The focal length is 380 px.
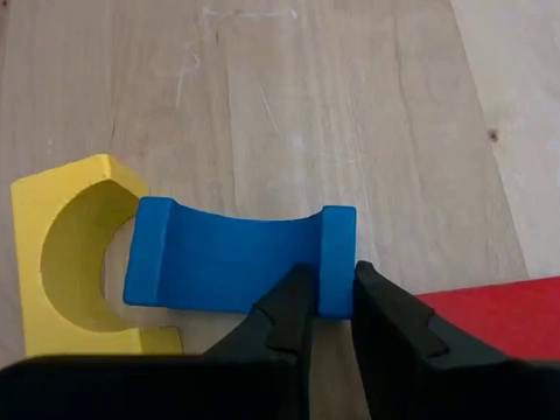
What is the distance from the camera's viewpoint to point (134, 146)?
14.5 centimetres

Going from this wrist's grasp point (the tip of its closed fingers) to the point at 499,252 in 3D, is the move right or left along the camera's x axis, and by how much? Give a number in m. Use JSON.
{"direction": "right", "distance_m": 0.056}

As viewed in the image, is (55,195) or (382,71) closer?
(55,195)

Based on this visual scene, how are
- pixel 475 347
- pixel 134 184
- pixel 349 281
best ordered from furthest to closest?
pixel 134 184 → pixel 349 281 → pixel 475 347

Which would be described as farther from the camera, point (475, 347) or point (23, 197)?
point (23, 197)

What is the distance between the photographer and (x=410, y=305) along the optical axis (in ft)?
0.251

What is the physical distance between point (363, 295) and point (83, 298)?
0.083 metres

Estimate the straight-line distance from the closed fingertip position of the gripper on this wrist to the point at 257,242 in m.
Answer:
0.027

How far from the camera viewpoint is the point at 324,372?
0.116 meters

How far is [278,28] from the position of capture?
15.4cm

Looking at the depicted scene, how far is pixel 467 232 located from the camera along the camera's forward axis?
12.3cm

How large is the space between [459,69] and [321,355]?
11.6 centimetres

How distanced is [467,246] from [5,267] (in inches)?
6.25

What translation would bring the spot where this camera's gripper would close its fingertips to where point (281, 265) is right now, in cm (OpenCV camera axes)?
(-1.6, -0.2, 0.7)

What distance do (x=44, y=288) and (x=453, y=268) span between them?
0.392 feet

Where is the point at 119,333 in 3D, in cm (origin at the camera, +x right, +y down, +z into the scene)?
(-4.0, 3.1, 9.7)

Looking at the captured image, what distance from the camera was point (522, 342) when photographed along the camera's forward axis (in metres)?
0.109

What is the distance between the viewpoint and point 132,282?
0.341 ft

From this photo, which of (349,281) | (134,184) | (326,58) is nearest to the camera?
(349,281)

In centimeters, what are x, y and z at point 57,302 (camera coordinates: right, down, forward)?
(-5.9, 2.5, 10.3)

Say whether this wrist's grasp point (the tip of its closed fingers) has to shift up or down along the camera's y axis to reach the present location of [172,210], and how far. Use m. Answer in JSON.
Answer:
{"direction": "up", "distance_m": 0.019}

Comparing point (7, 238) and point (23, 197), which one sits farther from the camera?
point (7, 238)

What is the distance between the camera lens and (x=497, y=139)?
5.17 inches

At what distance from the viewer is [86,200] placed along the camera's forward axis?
11.3cm

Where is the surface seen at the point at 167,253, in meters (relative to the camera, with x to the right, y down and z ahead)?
(-0.032, 0.012, 0.109)

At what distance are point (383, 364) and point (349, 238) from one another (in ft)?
0.107

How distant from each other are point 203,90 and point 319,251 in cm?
8.6
